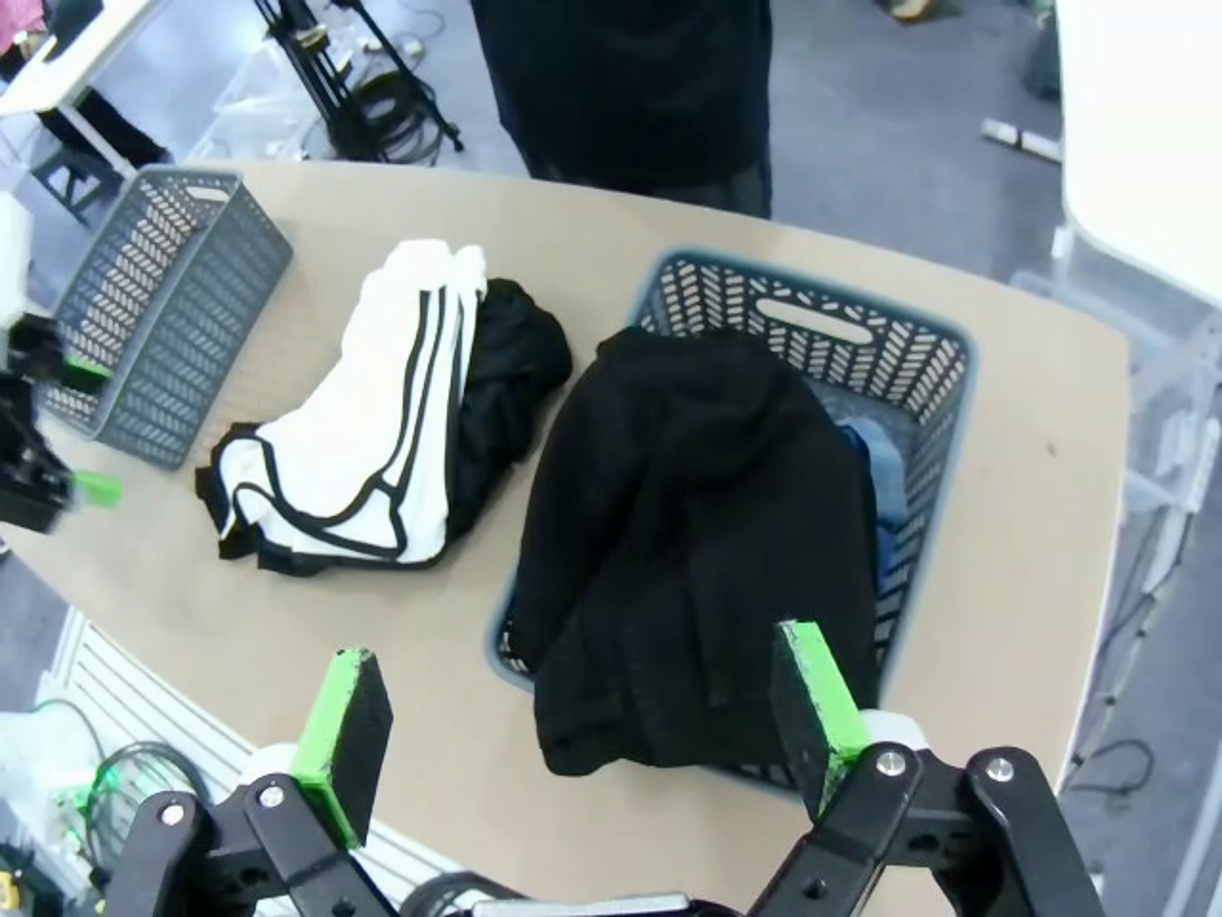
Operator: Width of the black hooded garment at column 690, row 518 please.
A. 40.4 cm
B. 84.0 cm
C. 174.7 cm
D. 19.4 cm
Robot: D
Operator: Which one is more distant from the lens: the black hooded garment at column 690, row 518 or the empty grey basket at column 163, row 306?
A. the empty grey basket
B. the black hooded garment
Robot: A
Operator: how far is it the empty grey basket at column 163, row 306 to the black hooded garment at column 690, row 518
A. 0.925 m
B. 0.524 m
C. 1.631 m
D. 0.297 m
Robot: B
